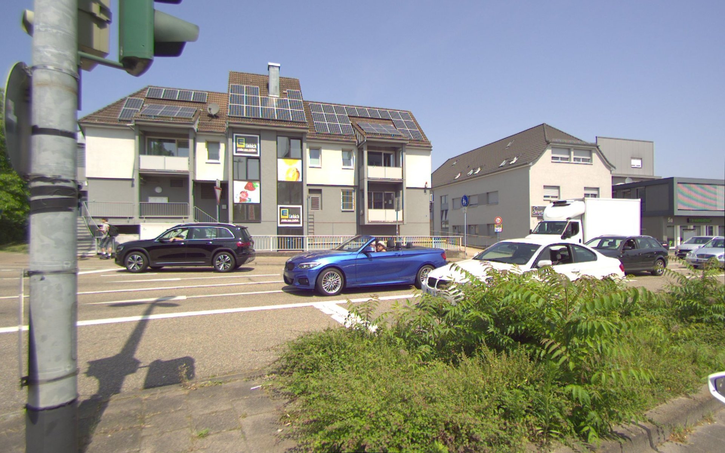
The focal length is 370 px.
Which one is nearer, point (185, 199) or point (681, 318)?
point (681, 318)

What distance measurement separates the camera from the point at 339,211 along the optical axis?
2840 centimetres

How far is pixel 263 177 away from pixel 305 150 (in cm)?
456

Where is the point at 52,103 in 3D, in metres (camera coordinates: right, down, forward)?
(-1.64, -0.63, 1.95)

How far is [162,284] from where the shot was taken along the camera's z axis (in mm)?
9297

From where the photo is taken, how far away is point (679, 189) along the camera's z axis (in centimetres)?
3811

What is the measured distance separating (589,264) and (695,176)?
43.8 meters

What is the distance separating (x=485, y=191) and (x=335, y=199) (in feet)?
62.5

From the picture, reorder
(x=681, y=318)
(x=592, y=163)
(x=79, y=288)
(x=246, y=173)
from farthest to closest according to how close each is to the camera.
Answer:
(x=592, y=163)
(x=246, y=173)
(x=79, y=288)
(x=681, y=318)

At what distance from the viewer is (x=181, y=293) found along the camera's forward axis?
799cm

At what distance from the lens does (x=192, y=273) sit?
11.4 metres

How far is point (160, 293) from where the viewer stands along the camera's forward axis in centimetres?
785

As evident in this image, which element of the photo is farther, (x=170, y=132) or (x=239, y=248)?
(x=170, y=132)

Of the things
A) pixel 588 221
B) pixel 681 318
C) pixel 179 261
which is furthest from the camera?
pixel 588 221

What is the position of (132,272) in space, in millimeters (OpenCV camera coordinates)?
(-7170, 1289, 11456)

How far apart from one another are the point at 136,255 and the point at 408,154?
72.1 ft

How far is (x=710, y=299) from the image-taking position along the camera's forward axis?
15.7ft

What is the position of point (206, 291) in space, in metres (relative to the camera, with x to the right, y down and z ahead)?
(-3.45, 1.31, 8.09)

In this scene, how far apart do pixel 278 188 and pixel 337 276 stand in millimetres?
19787

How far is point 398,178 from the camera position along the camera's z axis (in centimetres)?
2848

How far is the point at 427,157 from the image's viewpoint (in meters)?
30.6

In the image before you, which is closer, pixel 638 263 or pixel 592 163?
pixel 638 263

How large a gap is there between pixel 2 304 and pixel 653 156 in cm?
6426
